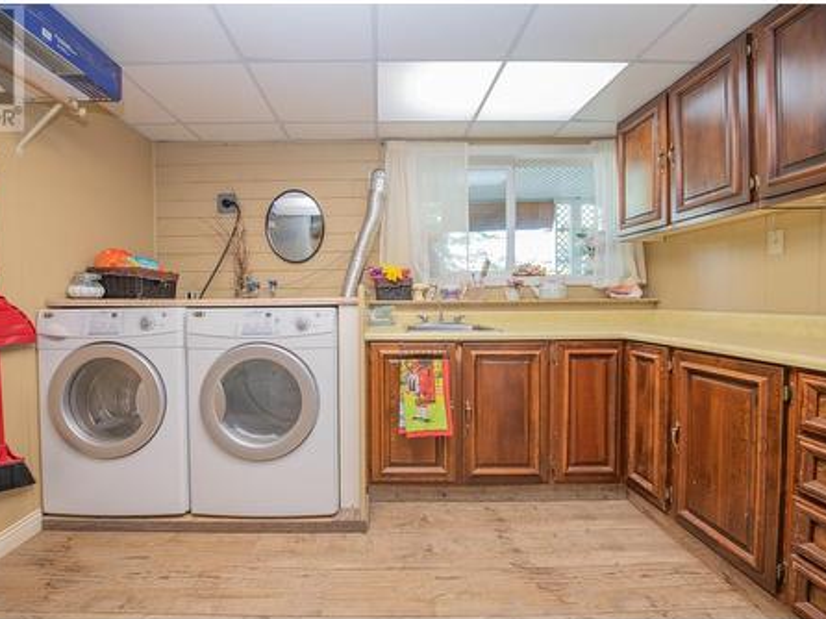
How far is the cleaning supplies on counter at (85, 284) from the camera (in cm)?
217.6
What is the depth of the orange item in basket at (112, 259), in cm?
233.8
